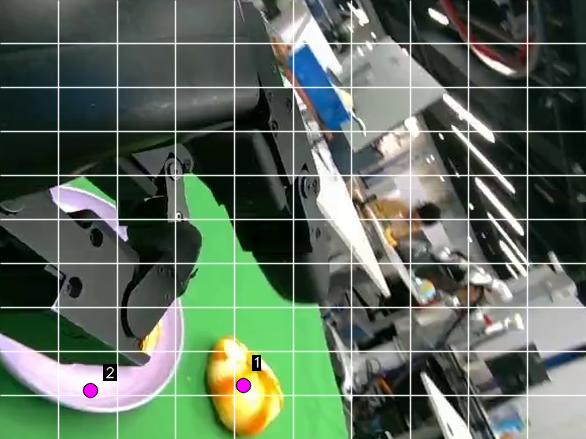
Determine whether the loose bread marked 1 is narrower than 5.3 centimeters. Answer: No
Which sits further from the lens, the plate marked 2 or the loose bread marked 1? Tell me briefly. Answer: I think the loose bread.
